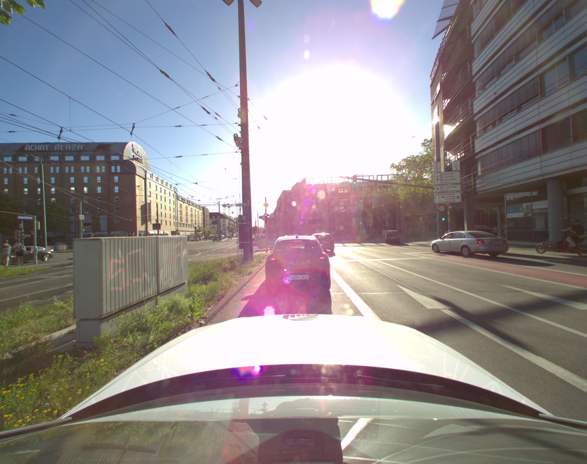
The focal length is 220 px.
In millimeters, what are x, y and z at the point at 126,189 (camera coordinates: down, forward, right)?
(-10903, 59451, -46371)

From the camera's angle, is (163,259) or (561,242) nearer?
(163,259)

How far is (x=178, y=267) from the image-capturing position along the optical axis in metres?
4.89

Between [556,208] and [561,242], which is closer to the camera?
[561,242]

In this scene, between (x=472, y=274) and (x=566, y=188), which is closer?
(x=472, y=274)

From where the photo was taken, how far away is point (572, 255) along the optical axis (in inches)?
420

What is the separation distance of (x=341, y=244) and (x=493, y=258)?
16.3 metres

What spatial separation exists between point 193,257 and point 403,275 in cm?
1591

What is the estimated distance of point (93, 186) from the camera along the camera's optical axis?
59.0 m

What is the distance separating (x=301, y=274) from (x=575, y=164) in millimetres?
16315

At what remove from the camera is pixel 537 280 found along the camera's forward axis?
21.2 ft

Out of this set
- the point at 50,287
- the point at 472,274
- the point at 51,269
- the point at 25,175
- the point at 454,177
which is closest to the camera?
the point at 472,274

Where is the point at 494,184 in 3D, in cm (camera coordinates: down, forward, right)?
(-348, 1677, 1501)

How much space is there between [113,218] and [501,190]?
7812cm

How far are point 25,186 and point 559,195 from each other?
99.1 m

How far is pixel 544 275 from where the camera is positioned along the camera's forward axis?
7.11 metres

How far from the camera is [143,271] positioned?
378cm

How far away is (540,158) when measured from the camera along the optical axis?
13307 mm

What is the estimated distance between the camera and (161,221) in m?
75.3

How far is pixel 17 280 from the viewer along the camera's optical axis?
1017 centimetres

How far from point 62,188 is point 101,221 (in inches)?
664

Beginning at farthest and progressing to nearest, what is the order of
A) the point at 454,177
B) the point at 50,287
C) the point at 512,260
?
1. the point at 454,177
2. the point at 512,260
3. the point at 50,287

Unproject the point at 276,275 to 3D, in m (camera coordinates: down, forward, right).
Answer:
(1.07, 5.32, -0.52)
